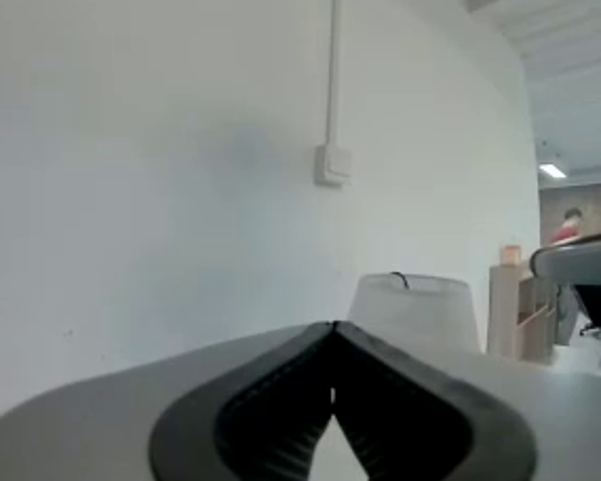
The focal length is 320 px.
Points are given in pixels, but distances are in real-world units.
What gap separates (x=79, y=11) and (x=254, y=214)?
53.2 centimetres

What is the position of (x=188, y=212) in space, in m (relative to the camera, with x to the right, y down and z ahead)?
(-0.213, -0.050, 0.594)

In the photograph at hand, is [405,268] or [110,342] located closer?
[110,342]

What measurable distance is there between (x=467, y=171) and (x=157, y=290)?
1.248 meters

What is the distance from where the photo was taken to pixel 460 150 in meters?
1.211

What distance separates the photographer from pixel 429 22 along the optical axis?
3.576 ft

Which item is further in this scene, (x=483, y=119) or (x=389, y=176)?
(x=483, y=119)

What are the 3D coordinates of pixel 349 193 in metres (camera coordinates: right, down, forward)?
(0.128, -0.124, 0.829)

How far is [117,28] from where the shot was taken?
1.558ft

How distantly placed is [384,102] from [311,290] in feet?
2.023

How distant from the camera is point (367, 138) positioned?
86.6 cm

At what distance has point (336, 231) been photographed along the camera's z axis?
80.8 cm

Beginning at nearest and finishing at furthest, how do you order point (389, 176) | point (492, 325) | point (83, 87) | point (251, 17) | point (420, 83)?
point (83, 87), point (251, 17), point (389, 176), point (420, 83), point (492, 325)

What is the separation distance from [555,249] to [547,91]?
3.489m

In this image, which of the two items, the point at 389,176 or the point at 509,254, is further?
the point at 509,254

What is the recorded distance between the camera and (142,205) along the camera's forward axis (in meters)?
0.544

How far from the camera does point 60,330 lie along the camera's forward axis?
476 mm

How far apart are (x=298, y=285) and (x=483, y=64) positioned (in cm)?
165.0

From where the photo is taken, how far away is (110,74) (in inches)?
19.07

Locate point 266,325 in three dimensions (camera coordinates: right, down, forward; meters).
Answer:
(-0.074, 0.186, 0.700)

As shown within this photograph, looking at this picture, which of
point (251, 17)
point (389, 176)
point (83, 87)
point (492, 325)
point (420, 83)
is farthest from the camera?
point (492, 325)

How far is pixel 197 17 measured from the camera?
0.559m

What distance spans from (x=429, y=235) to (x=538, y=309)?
1107mm
